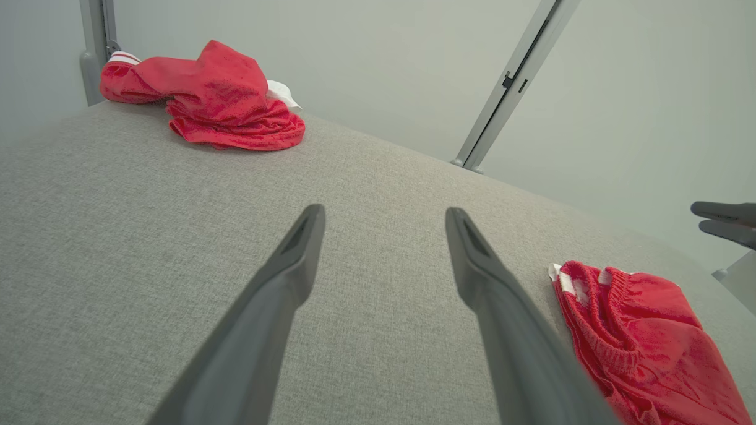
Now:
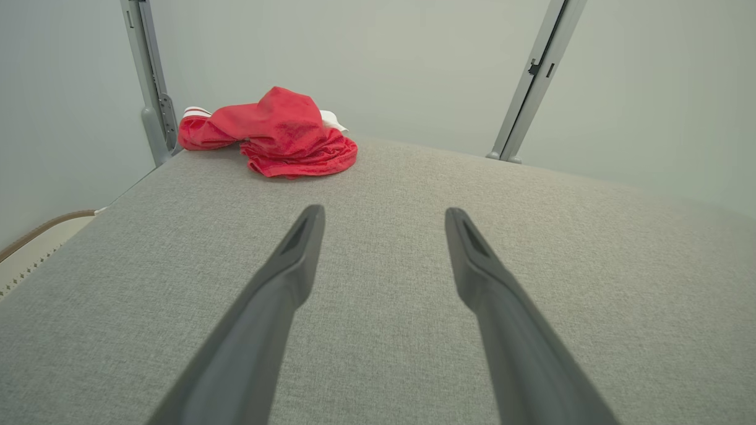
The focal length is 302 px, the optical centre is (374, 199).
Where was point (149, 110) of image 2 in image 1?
[89, 55]
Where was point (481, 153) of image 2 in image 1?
[444, 157]
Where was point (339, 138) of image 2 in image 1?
[284, 113]
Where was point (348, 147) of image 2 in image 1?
[294, 125]
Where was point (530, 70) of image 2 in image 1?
[503, 83]
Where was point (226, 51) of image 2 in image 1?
[189, 5]
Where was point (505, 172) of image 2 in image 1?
[460, 179]
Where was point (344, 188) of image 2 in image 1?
[279, 168]
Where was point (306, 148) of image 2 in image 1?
[240, 116]
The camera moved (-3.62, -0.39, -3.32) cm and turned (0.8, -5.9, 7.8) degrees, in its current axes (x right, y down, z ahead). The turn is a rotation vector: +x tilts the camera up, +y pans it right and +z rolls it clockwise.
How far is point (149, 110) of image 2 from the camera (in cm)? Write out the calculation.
Match in image 1: (89, 55)
Lens distortion: too large to triangulate
Depth by eye ≈ 75.8 cm
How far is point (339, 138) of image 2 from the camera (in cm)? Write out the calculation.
Match in image 1: (284, 113)
Lens distortion: small
Corrected for the turn = (284, 113) rotated by (-0.8, 5.9, -7.8) degrees = (307, 130)
Parallax in x = 307 - 339 = -32 px
Pixels from centre = 307 - 374 = -67 px
Depth = (focal length × move right - pixels from centre × move ahead) / parallax = (302 × (-3.62) - (-67) × (-3.32)) / (-32) = (-1093.24 - 222.44) / (-32) = -1315.68 / (-32) = 41.1 cm
